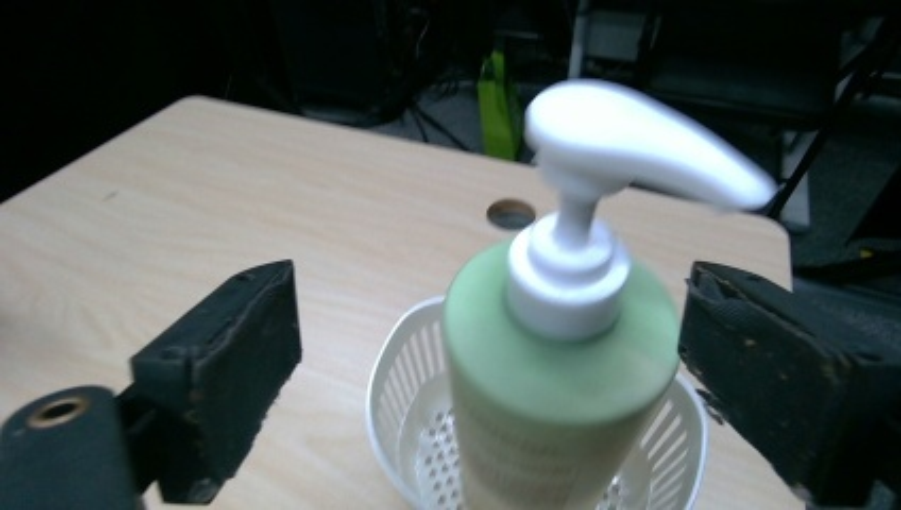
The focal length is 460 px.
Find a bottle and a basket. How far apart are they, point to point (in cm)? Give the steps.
Bottle: at (562, 317), depth ≈ 12.8 cm
Basket: at (655, 483), depth ≈ 25.1 cm
Offset in the image plane ≈ 13.5 cm
Depth offset = 25.1 - 12.8 = 12.3 cm
Straight-line distance = sqrt(offset in the image plane^2 + depth offset^2) = sqrt(13.5^2 + 12.3^2) = 18.3 cm
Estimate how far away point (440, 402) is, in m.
0.327
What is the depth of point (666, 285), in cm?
39.9
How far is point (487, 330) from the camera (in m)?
0.145
